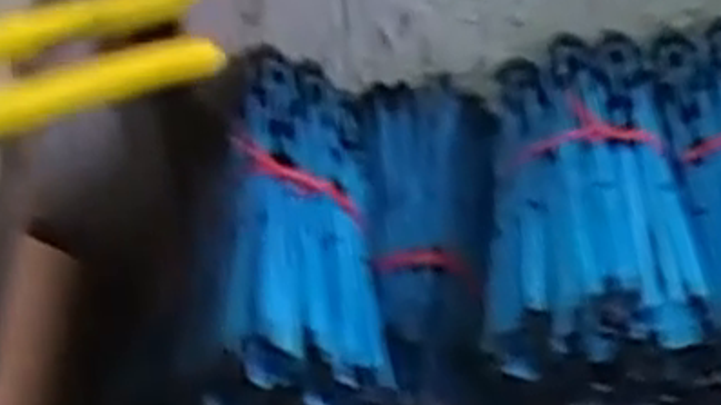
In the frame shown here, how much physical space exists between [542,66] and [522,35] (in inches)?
1.23

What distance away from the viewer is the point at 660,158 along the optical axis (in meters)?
0.785

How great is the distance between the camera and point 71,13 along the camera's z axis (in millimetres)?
409

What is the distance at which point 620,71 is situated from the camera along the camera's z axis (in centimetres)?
86.1

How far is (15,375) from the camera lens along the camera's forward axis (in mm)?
749

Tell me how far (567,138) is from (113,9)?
0.430 metres

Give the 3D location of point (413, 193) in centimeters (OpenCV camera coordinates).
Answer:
(3.9, -0.7, 89.8)

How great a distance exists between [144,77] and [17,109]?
4.1 centimetres

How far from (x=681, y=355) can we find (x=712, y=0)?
306 millimetres

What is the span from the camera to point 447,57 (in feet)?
2.986

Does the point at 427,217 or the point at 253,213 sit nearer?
the point at 253,213

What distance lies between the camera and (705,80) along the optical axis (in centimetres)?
83.0

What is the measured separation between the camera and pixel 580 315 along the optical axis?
0.680 metres

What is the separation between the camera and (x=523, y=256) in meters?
0.746

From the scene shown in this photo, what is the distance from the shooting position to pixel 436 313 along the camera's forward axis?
2.535 ft

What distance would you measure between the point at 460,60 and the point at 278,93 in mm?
144

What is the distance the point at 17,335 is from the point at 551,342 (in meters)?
0.321

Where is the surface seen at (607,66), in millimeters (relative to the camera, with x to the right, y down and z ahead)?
(177, -98, 862)

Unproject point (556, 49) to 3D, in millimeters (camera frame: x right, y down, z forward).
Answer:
(144, -112, 882)
